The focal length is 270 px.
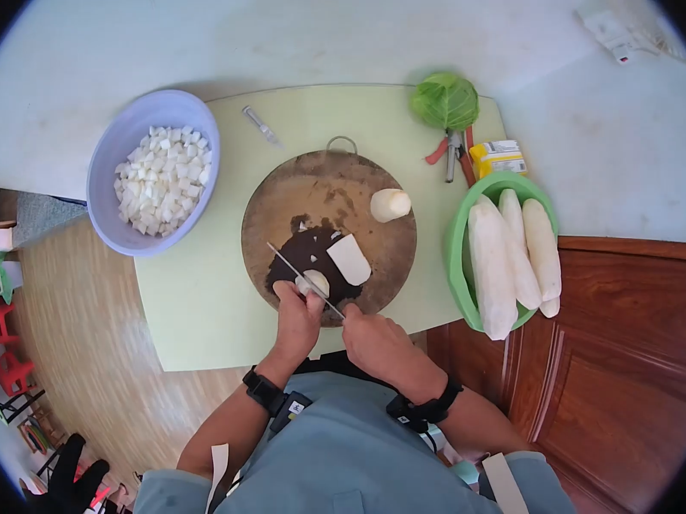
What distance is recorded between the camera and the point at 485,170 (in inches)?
20.90

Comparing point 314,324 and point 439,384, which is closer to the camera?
point 439,384

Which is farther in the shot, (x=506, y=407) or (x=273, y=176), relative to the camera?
(x=506, y=407)

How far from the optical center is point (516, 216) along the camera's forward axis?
0.47 m

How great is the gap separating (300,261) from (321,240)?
54 mm

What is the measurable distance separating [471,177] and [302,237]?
1.370 feet

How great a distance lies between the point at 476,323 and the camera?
0.44m

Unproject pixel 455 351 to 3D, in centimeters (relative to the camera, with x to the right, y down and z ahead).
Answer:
(50.0, 42.1, 105.2)

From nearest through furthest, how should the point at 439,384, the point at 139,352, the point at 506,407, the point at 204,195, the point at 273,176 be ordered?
the point at 439,384 < the point at 204,195 < the point at 273,176 < the point at 506,407 < the point at 139,352

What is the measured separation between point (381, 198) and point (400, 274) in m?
0.16

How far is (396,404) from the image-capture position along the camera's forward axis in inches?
12.58

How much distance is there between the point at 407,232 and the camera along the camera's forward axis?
0.51 metres

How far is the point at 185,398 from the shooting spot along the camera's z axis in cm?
110.6

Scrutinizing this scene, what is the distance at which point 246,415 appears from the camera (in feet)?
0.91

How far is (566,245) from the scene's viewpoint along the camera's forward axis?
0.45m

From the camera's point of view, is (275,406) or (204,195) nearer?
(275,406)

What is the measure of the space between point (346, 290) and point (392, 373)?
0.21m

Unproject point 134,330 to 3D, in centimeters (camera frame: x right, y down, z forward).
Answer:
(-109.3, 39.2, 102.8)

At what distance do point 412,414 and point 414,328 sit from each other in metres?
0.26

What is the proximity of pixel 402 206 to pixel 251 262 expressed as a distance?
28.2 cm

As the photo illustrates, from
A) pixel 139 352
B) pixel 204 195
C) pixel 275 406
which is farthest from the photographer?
pixel 139 352

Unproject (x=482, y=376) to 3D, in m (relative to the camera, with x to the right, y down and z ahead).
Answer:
(0.541, 0.467, 0.850)

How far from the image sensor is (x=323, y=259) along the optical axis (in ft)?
1.57
